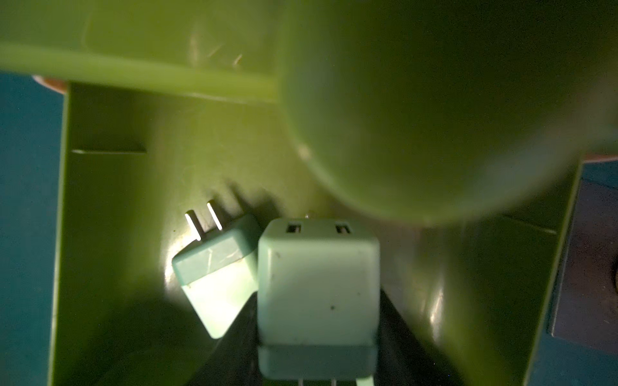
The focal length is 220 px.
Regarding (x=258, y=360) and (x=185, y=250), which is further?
(x=185, y=250)

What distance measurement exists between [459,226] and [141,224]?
0.209 metres

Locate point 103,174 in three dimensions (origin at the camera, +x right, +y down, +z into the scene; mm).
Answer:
(-99, -7, 105)

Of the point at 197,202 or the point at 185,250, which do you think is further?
the point at 197,202

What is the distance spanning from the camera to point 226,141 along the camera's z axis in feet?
0.449

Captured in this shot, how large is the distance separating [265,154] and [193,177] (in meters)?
0.047

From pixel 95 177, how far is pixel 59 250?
1.25 inches

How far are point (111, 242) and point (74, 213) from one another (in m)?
0.028

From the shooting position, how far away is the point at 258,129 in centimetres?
13.7

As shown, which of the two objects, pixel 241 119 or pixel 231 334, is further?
pixel 241 119

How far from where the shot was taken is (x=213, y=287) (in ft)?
0.370

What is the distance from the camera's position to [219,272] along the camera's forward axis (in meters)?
0.113

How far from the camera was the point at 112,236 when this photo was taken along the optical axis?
0.385ft

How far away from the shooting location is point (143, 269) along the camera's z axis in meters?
0.140

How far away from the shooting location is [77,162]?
0.091m

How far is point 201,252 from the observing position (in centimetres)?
11.2

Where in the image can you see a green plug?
(318,284)

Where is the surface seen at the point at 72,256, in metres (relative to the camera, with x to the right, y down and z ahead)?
(-0.106, 0.029, 0.098)
